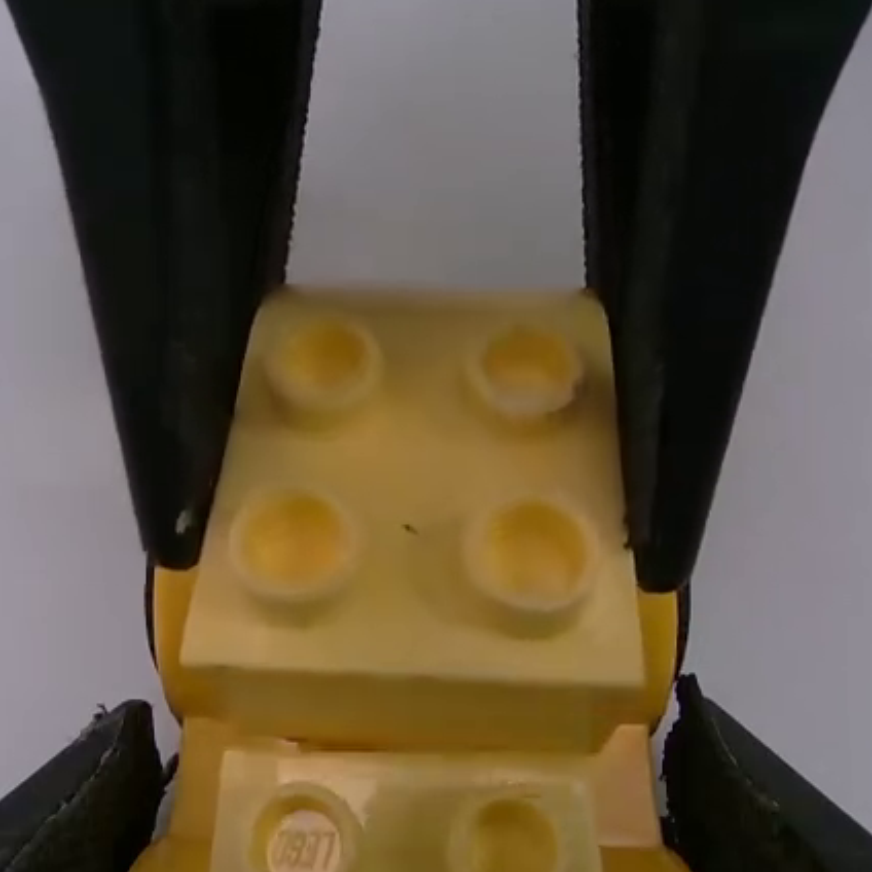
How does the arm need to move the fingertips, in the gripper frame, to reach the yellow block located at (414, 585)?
right by 0.0 in, up by 1.4 in, back by 0.7 in
